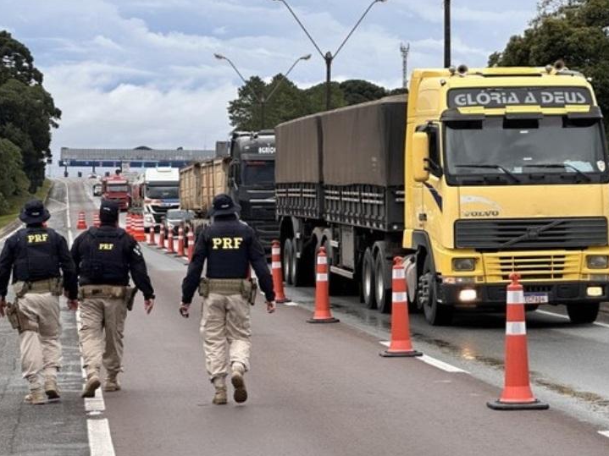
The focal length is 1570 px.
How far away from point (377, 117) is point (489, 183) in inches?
143

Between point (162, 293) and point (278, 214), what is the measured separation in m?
4.70

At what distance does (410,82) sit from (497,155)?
2.46 meters

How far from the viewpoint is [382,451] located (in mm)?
10557

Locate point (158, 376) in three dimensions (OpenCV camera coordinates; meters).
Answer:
(-1.44, 1.47, 15.51)

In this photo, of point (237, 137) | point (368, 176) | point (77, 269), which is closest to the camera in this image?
point (77, 269)

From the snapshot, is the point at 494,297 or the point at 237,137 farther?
the point at 237,137

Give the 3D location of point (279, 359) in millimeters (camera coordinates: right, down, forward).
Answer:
(-278, 1437, 17175)

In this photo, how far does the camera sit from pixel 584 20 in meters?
77.7

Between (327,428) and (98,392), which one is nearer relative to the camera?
(327,428)

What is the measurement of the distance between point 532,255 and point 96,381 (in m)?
8.65

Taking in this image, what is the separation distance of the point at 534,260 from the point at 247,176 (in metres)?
22.3

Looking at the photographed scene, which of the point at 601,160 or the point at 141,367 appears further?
the point at 601,160

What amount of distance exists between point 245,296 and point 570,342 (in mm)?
6837

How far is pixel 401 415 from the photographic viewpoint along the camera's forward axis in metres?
12.4

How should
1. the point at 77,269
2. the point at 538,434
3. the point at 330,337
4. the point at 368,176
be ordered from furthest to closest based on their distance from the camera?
the point at 368,176
the point at 330,337
the point at 77,269
the point at 538,434

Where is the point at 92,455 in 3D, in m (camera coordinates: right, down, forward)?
(-1.41, 1.52, 10.45)

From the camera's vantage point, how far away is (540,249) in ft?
67.5

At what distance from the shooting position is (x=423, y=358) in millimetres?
17002

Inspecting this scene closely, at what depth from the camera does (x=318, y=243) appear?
29302 millimetres

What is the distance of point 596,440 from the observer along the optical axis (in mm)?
10954

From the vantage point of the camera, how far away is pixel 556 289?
2052 cm

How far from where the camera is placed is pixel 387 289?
23.9m
